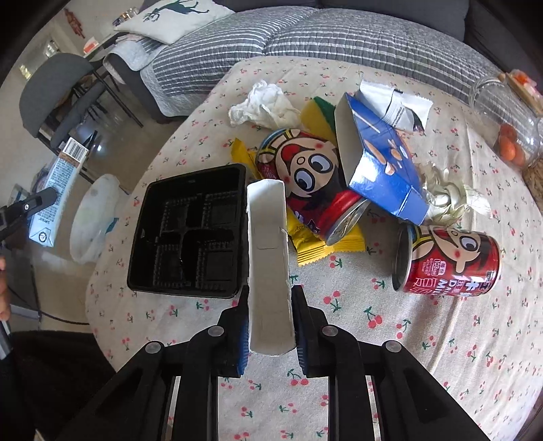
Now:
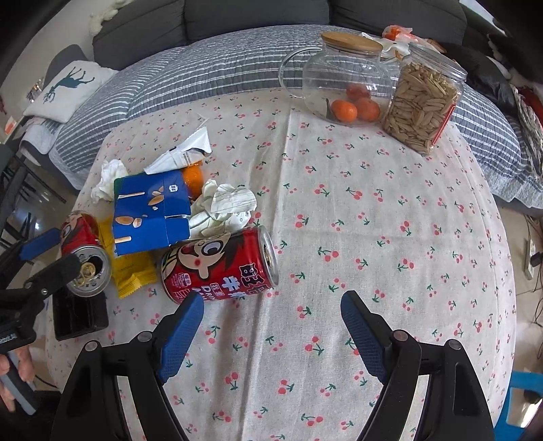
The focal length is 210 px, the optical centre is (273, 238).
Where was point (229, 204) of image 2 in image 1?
[477, 204]
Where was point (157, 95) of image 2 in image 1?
[311, 42]
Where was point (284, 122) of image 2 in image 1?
[464, 133]
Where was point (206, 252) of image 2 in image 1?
[465, 245]
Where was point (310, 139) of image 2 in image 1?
[485, 163]
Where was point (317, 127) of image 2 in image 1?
[487, 152]
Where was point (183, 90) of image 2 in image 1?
[345, 48]
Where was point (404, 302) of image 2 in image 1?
[517, 332]
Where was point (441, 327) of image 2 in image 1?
[523, 361]
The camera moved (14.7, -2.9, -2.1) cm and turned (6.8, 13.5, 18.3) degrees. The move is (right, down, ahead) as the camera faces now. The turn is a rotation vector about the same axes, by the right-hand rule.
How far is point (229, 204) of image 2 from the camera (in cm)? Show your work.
Match in image 1: (477, 204)
Lens distortion: too large to triangulate
Estimated depth ≈ 15.7 cm
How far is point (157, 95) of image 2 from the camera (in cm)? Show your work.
Match in image 1: (311, 42)
Lens distortion: too large to triangulate
Estimated depth ≈ 33.7 cm
